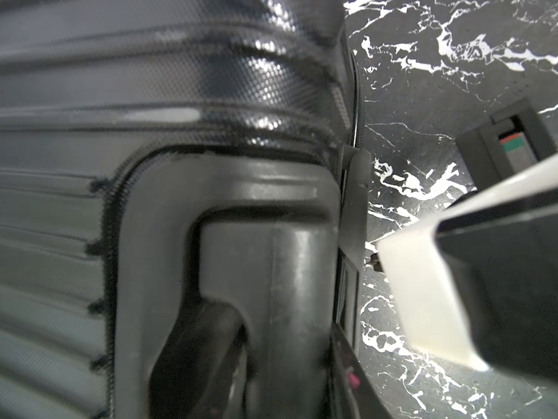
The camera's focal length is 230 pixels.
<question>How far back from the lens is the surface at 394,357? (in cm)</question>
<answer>approximately 26.7 centimeters</answer>
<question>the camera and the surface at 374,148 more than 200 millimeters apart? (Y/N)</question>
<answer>Y</answer>
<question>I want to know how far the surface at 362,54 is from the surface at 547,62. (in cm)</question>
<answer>approximately 17.1 centimeters</answer>
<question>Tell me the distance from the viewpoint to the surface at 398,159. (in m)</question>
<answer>approximately 0.251 meters</answer>
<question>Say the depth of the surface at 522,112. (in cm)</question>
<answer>approximately 9.1 centimeters</answer>
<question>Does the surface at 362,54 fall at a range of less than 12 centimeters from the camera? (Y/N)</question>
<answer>N</answer>
